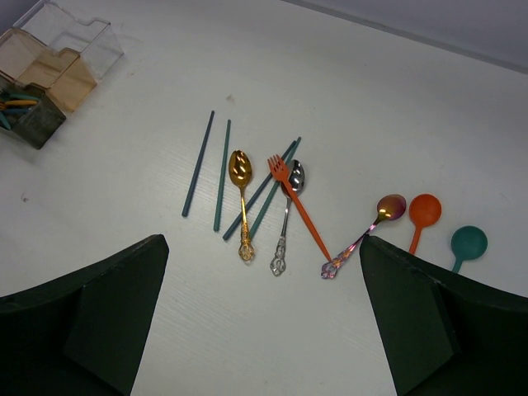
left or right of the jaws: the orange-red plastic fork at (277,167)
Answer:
My answer: right.
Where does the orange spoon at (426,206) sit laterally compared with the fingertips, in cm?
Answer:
Roughly 22.0 cm right for the orange spoon at (426,206).
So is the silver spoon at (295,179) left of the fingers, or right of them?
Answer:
My answer: right.
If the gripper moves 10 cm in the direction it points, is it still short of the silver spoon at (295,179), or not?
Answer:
yes
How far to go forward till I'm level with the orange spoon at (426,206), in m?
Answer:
That'd be 0.194 m.
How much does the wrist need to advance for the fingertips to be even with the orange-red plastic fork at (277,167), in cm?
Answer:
The orange-red plastic fork at (277,167) is 26.3 cm ahead.
